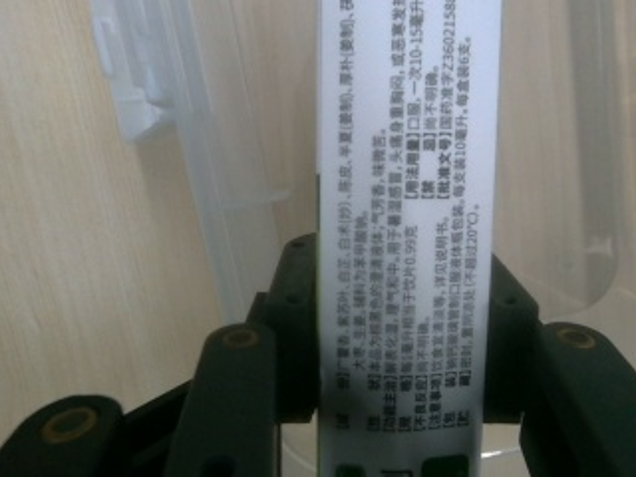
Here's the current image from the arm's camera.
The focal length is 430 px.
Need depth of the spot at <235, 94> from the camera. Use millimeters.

The depth is 208 millimeters.

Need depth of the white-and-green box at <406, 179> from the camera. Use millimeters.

The depth is 66 millimeters.

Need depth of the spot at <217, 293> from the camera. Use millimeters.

The depth is 229 millimeters.

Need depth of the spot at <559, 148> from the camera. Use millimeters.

The depth is 214 millimeters.

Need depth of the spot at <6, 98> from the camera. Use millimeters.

The depth is 207 millimeters.

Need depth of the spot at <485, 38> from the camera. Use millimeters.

The depth is 64 millimeters.

